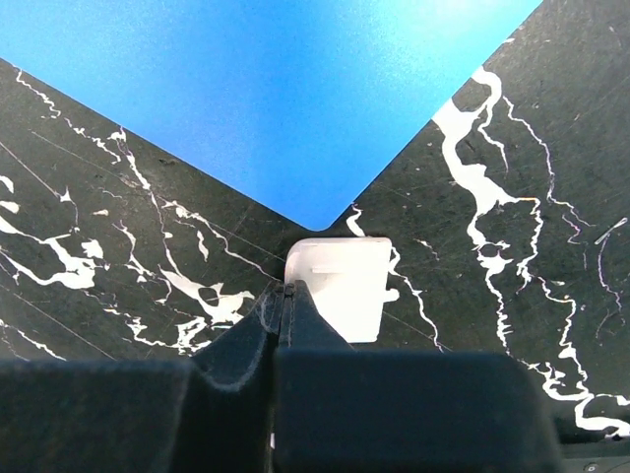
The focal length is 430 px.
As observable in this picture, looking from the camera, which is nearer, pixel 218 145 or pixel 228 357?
pixel 228 357

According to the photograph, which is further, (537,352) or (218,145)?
(537,352)

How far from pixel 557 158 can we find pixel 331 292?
0.271 feet

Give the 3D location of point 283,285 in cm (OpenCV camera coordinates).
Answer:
(-1.1, 1.7, 14.8)

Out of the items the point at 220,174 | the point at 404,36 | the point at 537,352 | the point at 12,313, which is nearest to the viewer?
the point at 404,36

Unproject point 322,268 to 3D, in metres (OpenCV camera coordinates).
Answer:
(0.002, 0.011, 0.145)

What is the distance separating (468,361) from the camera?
0.111 ft

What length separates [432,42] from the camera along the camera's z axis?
0.104m

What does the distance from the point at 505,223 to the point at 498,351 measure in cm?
6.8

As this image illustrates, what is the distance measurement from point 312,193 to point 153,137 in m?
0.047

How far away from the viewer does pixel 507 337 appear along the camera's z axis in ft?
0.577

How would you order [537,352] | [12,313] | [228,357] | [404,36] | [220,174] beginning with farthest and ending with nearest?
[537,352] > [12,313] > [220,174] > [404,36] > [228,357]

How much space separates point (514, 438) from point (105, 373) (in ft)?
0.101

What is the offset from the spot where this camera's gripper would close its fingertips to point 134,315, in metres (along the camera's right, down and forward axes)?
(-0.057, 0.010, 0.007)

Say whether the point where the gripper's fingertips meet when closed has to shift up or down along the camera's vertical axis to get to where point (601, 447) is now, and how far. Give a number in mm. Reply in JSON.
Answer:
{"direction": "down", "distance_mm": 92}

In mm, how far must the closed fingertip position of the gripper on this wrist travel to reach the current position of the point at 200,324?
38

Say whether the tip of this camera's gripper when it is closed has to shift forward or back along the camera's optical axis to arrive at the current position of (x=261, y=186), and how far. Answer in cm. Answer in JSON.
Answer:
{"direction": "back", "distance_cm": 2.3}

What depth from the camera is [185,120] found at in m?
0.113

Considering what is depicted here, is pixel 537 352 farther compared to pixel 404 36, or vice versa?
pixel 537 352

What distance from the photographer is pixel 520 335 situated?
0.176 m

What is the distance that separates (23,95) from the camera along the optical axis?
108 millimetres

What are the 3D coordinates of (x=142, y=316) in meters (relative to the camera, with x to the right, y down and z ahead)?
(-0.064, 0.030, 0.157)

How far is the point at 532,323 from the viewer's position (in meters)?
0.172

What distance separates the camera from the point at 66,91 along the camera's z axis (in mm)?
107

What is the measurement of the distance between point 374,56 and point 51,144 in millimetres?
90

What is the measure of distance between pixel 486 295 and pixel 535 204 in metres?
0.040

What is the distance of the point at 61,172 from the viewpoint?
0.397 ft
